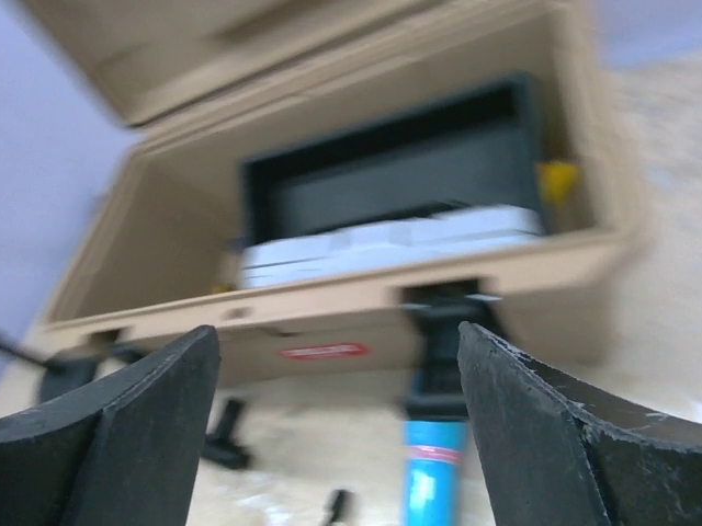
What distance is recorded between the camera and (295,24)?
1.377 ft

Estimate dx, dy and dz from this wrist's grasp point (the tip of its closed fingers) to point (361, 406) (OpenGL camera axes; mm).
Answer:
(14, -97, -268)

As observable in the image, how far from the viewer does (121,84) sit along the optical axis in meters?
0.491

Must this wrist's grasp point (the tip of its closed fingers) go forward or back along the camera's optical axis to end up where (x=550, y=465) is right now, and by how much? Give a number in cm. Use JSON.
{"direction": "back", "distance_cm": 7.0}

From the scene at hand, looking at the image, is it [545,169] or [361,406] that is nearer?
[545,169]

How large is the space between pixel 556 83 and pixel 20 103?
823 millimetres

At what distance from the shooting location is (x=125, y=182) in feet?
1.600

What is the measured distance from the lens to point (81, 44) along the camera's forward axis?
1.494 ft

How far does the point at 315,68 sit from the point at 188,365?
358 mm

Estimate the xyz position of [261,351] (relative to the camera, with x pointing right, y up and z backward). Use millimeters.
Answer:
(-74, -73, -389)

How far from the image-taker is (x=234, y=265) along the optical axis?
0.585 m

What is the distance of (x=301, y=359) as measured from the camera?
40.7 cm

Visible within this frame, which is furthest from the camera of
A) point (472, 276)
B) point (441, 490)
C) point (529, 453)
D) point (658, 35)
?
point (658, 35)

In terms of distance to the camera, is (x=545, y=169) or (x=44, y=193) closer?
(x=545, y=169)

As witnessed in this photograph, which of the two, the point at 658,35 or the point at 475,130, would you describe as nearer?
the point at 475,130

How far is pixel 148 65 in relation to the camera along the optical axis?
1.591ft

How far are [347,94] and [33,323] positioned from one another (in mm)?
739

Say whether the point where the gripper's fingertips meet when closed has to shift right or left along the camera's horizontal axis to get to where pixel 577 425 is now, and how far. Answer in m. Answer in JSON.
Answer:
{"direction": "right", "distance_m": 0.038}

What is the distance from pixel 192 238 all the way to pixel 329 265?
29.3 centimetres

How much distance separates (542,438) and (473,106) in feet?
1.165

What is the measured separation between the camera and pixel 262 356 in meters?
0.403

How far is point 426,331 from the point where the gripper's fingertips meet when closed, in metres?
0.128

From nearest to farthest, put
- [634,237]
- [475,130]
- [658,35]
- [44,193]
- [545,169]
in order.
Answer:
[634,237], [545,169], [475,130], [658,35], [44,193]

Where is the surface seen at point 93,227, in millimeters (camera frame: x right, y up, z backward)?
(-248, 34, -451)

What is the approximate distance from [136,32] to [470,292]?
0.418 m

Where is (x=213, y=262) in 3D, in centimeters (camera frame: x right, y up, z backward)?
(-16.6, 0.0, -57.1)

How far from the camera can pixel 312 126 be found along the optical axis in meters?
0.444
